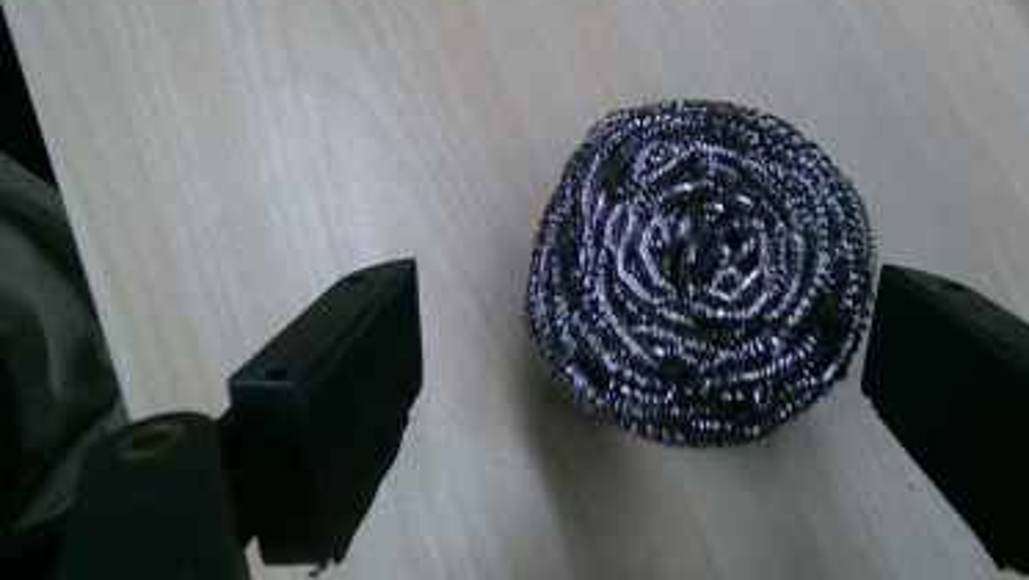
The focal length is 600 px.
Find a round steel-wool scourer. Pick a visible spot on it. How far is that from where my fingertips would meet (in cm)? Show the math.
Where the fingertips would meet: pixel (630, 294), depth ≈ 11.2 cm
Round steel-wool scourer: pixel (696, 310), depth ≈ 9.1 cm
Ahead = object depth − fingertip depth = 9.1 − 11.2 = -2.1 cm
Right of the fingertips ≈ 0.8 cm
Down from the fingertips ≈ 0.1 cm
Straight-line distance = √(ahead² + right² + down²) = √((-2.1)² + 0.8² + 0.1²) = 2.2 cm
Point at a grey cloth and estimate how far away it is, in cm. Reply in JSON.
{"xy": [59, 382], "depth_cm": 22.5}
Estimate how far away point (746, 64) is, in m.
0.137
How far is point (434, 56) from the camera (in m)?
0.141
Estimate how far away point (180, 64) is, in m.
0.143
